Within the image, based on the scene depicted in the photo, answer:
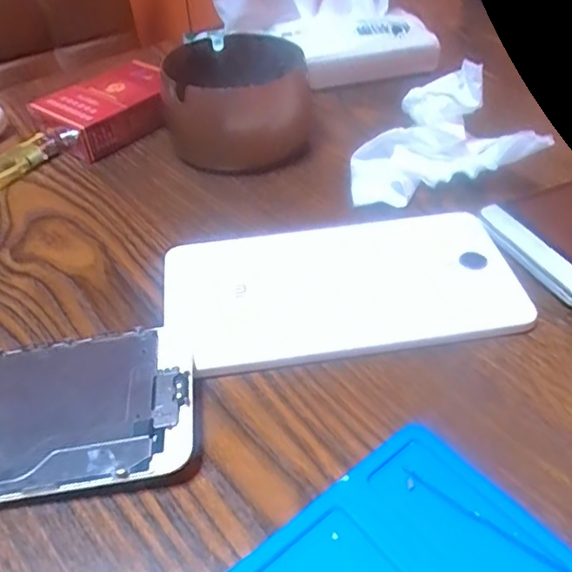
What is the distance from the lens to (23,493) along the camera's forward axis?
18.5cm

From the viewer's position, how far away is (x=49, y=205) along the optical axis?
0.325 metres

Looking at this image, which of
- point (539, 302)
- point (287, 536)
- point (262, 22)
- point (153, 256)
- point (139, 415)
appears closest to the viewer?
point (287, 536)

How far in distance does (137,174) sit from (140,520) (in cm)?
21.1

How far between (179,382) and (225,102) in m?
0.168

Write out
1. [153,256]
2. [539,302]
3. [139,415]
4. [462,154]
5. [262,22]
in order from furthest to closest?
[262,22] > [462,154] > [153,256] > [539,302] > [139,415]

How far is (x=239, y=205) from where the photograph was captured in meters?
0.310

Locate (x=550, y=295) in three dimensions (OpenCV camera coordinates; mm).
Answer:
(113, 4, 245)

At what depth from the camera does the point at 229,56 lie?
36.8cm

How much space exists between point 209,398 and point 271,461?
35 millimetres

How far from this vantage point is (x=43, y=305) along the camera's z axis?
0.851 feet

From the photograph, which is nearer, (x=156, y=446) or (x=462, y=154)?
(x=156, y=446)

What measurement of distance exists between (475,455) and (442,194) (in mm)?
155

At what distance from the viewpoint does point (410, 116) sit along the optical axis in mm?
334

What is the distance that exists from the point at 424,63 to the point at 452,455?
0.308 m

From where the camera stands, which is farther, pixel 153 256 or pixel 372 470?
pixel 153 256

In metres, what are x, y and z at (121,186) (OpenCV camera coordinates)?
(-0.094, -0.057, 0.327)

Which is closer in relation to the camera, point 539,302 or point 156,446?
point 156,446

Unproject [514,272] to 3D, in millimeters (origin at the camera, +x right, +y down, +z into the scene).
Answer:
(101, -6, 253)

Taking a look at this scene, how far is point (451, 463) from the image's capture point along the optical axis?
0.192 meters

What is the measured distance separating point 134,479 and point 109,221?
0.159m

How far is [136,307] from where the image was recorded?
0.255m

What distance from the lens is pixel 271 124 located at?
0.330m
